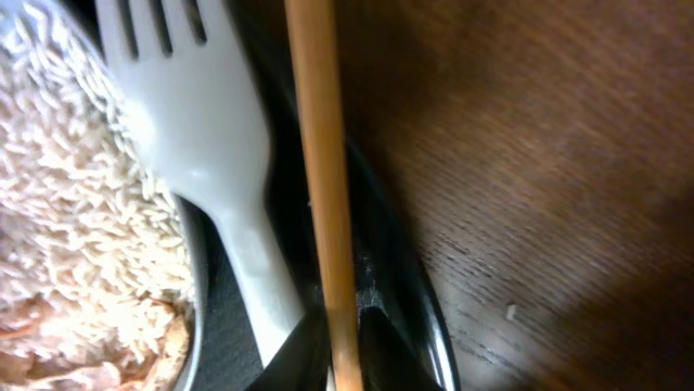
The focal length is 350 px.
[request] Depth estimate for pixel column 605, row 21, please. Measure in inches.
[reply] 3.1 in.
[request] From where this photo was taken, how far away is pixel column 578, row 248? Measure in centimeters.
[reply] 9.6 cm.
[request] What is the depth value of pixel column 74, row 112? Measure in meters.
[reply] 0.087 m from the camera.
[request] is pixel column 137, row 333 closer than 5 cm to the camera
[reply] No
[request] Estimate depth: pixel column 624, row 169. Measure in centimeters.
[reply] That's 8.9 cm.
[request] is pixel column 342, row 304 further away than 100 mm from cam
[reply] No
